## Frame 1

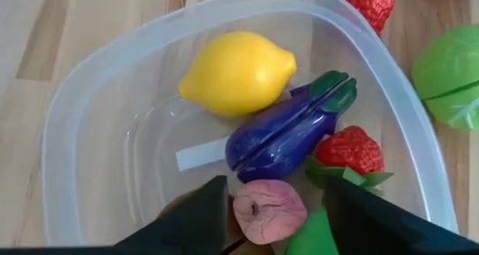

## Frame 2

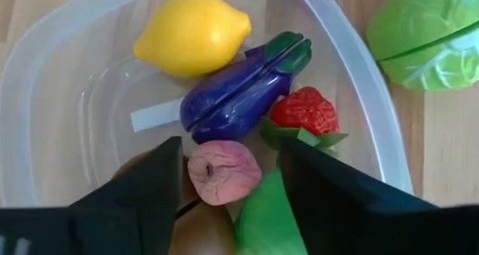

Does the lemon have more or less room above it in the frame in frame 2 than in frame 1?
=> less
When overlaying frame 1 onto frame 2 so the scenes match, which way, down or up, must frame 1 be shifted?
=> up
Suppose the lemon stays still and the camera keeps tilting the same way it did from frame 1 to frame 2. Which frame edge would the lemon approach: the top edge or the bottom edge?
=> the top edge
